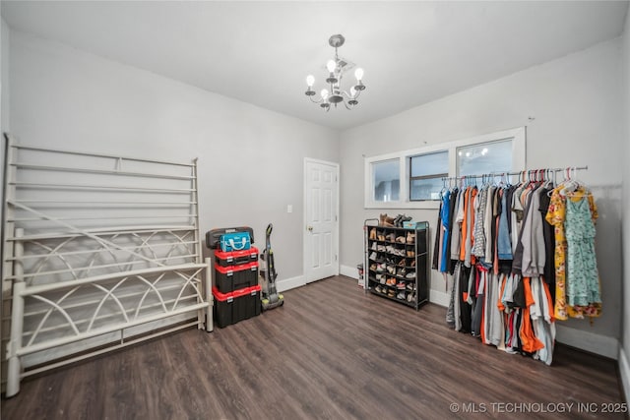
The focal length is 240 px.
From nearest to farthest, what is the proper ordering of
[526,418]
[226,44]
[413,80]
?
[526,418], [226,44], [413,80]

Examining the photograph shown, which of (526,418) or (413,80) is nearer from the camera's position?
(526,418)

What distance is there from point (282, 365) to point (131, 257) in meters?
1.81

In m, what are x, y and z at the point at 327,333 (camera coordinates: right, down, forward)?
(0.13, 1.27, 2.41)

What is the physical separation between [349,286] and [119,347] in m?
2.88

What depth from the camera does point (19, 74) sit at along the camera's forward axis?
6.31ft

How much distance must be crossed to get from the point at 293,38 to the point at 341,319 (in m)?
2.86

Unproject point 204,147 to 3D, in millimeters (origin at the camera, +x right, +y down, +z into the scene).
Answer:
(-1359, -773, 2885)

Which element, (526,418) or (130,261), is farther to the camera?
(130,261)

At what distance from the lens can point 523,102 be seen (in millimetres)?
2469

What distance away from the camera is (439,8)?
1.69 m

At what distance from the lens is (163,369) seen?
74.7 inches

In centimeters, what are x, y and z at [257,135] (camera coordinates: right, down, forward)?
(-82, -107, 337)

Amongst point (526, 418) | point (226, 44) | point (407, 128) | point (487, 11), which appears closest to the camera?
point (526, 418)

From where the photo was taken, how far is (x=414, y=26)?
186 cm

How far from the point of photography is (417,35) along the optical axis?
6.46 feet

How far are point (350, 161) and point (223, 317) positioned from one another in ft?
10.3

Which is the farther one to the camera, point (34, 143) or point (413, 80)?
point (413, 80)

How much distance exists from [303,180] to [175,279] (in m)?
2.26

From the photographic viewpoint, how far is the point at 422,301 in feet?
10.1

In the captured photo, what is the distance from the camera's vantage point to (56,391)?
1674mm

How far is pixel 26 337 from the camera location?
6.30 feet

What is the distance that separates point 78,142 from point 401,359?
11.4 ft
